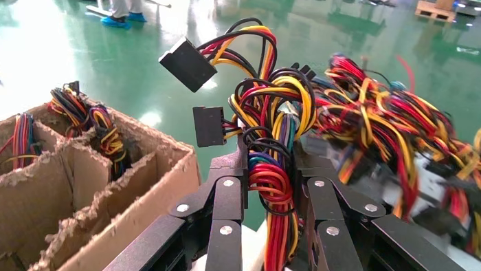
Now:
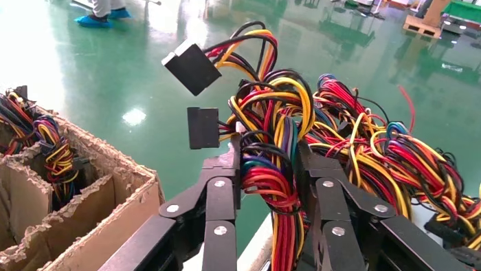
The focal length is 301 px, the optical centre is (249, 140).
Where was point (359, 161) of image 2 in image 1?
[369, 118]
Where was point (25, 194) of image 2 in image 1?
[88, 169]
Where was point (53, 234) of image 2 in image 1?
[112, 200]
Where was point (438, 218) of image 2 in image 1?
[434, 158]
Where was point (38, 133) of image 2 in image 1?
[93, 119]
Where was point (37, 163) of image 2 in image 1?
[93, 145]
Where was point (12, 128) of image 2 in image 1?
[68, 118]
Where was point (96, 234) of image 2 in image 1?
[151, 195]
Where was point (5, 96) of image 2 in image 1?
[63, 91]
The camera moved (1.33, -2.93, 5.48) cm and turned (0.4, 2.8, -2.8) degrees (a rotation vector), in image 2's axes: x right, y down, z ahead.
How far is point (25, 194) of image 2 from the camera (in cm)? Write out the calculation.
Match in image 1: (88, 169)
Lens distortion: small
Corrected for the turn = (88, 169) rotated by (-0.4, -2.8, 2.8) degrees = (67, 163)
Parallax in x = 67 - 25 = 42 px
Pixels from centre = 67 - 249 = -182 px
Depth = (focal length · move right - pixels from centre · move ahead) / parallax = (301 · 1.33 - (-182) · 5.48) / 42 = (400.33 - (-997.36)) / 42 = 1397.69 / 42 = 33.3 cm
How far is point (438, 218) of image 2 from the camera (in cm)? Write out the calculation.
Match in image 1: (434, 158)
Lens distortion: small
Corrected for the turn = (434, 158) rotated by (-0.4, -2.8, 2.8) degrees = (413, 168)
Parallax in y = 168 - 218 = -50 px
Pixels from centre = 168 - 140 = 28 px
Depth = (focal length · move down - pixels from centre · move ahead) / parallax = (301 · (-2.93) - 28 · 5.48) / (-50) = (-881.93 - 153.44) / (-50) = -1035.37 / (-50) = 20.7 cm
